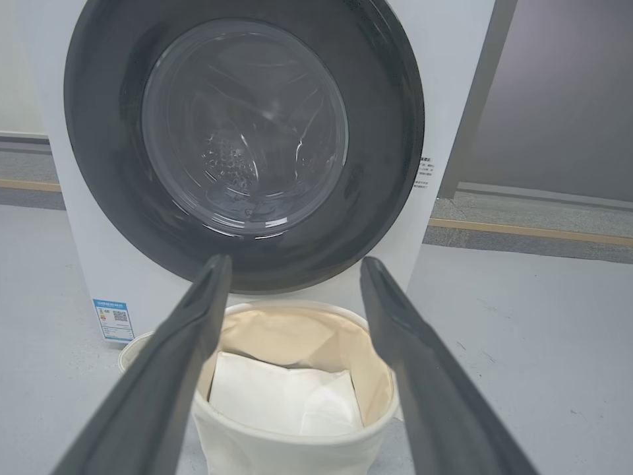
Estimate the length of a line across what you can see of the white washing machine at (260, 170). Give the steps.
Real span ≈ 58.9 cm
Opposite edges: (57, 170), (444, 170)
Span in pixels = 444 - 57 = 387 px
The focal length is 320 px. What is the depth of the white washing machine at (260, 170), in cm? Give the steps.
Distance from the camera = focal length × real span / span in pixels = 320 × 58.9 / 387 = 48.7 cm
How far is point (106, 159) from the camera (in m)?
0.454
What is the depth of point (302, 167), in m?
0.490
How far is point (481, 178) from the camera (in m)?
1.450
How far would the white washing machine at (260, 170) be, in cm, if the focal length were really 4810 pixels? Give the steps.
Distance from the camera = focal length × real span / span in pixels = 4810 × 58.9 / 387 = 732.1 cm
